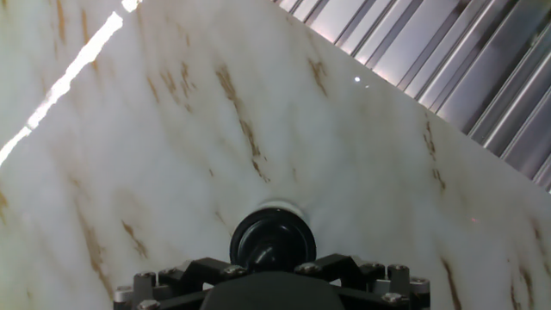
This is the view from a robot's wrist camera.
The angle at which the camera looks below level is 87 degrees.
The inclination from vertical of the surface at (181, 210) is 90 degrees.
